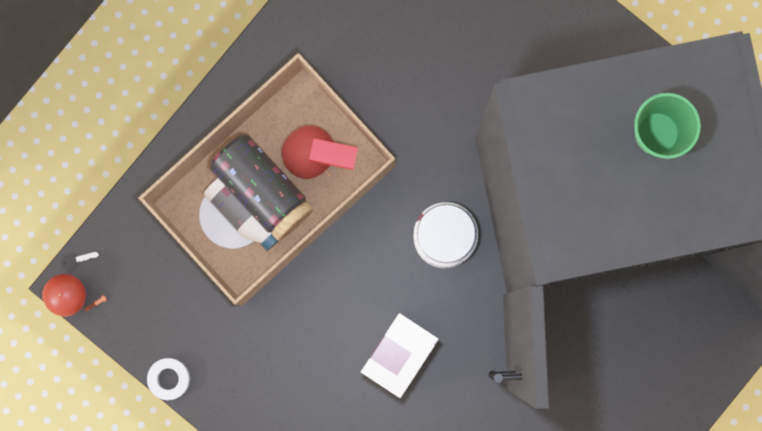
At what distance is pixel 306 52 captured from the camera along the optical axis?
105.08 inches

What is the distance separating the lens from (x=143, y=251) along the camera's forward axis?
265.5 cm

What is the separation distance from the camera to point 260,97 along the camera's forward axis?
2.59 meters

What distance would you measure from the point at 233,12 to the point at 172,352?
87.8 centimetres

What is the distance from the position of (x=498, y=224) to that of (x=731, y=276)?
0.35 meters

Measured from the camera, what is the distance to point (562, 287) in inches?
104.06

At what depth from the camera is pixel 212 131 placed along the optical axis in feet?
8.34

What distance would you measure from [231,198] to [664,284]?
63.5 centimetres

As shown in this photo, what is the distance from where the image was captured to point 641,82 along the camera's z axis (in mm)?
2056

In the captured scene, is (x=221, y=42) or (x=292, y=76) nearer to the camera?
(x=292, y=76)

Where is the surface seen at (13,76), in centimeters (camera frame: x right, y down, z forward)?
(-63.5, -24.0, 316.6)

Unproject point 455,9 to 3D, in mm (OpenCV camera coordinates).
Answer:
(108, -301, 2670)

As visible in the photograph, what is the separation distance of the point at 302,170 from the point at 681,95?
702mm

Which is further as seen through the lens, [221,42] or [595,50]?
[221,42]

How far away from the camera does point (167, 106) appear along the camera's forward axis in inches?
130.19

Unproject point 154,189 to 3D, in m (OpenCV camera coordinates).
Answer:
(-0.316, -0.037, 2.550)

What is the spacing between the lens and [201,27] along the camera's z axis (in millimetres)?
3315

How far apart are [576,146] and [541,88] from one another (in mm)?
77

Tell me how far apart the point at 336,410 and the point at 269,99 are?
0.46 meters

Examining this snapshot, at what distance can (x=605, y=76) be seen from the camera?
6.750ft
